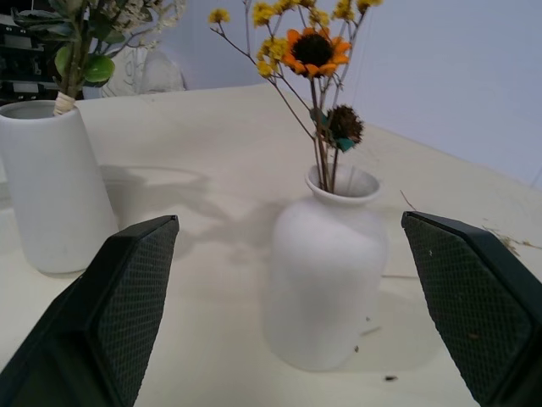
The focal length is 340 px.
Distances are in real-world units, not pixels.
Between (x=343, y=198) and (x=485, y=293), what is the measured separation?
127 millimetres

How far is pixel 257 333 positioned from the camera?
0.869ft

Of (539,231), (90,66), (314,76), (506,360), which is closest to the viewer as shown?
(506,360)

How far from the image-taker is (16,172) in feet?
0.836

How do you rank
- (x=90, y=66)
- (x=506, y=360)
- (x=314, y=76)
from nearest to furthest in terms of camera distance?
(x=506, y=360) → (x=314, y=76) → (x=90, y=66)

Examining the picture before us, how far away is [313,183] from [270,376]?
14.0 cm

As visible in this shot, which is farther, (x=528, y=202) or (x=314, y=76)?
(x=528, y=202)

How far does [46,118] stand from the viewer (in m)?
0.247

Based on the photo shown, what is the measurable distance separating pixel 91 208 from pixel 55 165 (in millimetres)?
48

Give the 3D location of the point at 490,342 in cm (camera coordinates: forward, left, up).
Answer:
(6.5, -4.4, -2.7)

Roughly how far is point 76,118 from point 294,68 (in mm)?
191

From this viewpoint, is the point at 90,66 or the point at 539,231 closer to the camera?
the point at 90,66

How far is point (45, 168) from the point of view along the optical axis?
0.256 metres

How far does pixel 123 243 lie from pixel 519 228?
516 millimetres

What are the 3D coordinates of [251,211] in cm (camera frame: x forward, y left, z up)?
(41.4, 1.9, -1.0)

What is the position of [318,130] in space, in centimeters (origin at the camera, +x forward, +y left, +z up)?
(19.7, -3.1, 4.3)

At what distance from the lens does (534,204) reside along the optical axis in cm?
50.4

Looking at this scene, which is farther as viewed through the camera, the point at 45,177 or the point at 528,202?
the point at 528,202

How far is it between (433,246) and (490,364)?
30 millimetres

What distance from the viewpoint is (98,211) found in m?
0.297

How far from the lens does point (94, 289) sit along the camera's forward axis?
0.063 metres

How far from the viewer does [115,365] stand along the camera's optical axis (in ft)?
0.207

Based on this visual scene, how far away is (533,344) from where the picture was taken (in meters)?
0.056
